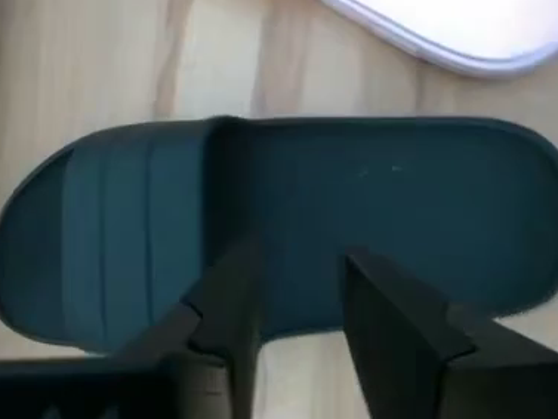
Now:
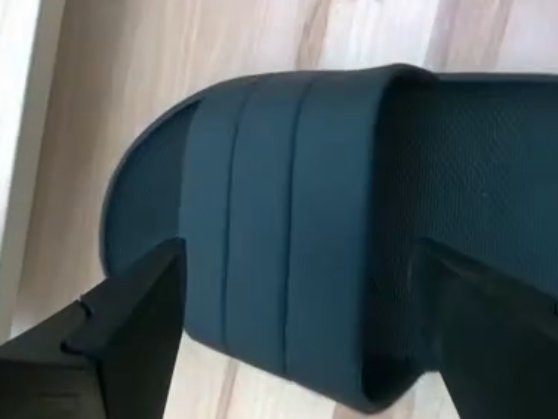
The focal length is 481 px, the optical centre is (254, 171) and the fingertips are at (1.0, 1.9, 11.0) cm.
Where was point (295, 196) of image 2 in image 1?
[154, 217]
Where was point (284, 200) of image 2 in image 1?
[146, 222]
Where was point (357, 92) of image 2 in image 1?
[193, 137]
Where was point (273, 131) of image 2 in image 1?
[133, 169]
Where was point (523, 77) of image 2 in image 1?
[306, 120]
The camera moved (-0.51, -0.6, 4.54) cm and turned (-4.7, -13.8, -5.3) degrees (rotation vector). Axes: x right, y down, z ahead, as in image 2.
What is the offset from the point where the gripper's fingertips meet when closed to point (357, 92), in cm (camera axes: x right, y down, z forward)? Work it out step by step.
In image 1: (193, 137)
Lens distortion: small
Without the rotation = (193, 137) rotated by (4.7, 13.8, 5.3) degrees = (315, 97)
Shift in x = 315 - 357 = -42 px
Pixels from centre = 315 - 254 = 61 px
Depth = (focal length × move right - pixels from centre × move ahead) / shift = (481 × (-0.51) - 61 × 4.54) / (-42) = (-245.31 - 276.94) / (-42) = -522.25 / (-42) = 12.4 cm
Right of the camera = (x - centre x) × depth / focal length = (357 - 254) × 12.4 / 481 = 2.7 cm
Down from the camera = (y - centre y) × depth / focal length = (92 - 171) × 12.4 / 481 = -2.0 cm
From the fingertips = (right, down, depth) - fingertips = (2.7, -2.0, 12.4) - (1.0, 1.9, 11.0) = (1.7, -3.9, 1.4) cm
Between the fingers? no
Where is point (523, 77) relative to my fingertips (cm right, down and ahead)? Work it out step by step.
In image 1: (306, 120)
Lens distortion: small
Without the rotation = (306, 120) rotated by (4.7, 13.8, 5.3) degrees = (437, 86)
Shift in x = 437 - 523 = -86 px
Pixels from centre = 437 - 254 = 183 px
Depth = (focal length × move right - pixels from centre × move ahead) / shift = (481 × (-0.51) - 183 × 4.54) / (-86) = (-245.31 - 830.82) / (-86) = -1076.13 / (-86) = 12.5 cm
Right of the camera = (x - centre x) × depth / focal length = (523 - 254) × 12.5 / 481 = 7.0 cm
Down from the camera = (y - centre y) × depth / focal length = (77 - 171) × 12.5 / 481 = -2.4 cm
From the fingertips = (right, down, depth) - fingertips = (7.0, -2.4, 12.5) - (1.0, 1.9, 11.0) = (6.0, -4.3, 1.5) cm
Between the fingers? no
